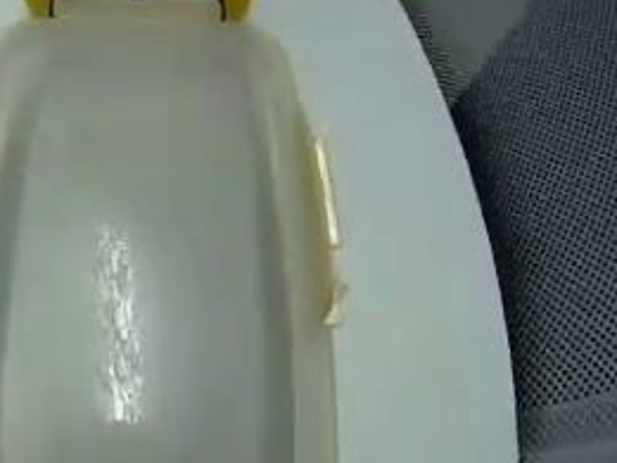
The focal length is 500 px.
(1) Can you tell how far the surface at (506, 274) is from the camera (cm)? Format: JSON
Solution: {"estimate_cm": 24.9}
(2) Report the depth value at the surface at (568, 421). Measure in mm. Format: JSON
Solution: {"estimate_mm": 193}
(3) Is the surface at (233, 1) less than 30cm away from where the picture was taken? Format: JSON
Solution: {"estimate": true}
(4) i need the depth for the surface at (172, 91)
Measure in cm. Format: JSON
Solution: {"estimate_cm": 18.5}
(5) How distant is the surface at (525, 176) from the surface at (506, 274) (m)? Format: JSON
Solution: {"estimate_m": 0.054}
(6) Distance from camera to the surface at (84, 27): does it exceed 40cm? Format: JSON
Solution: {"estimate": false}
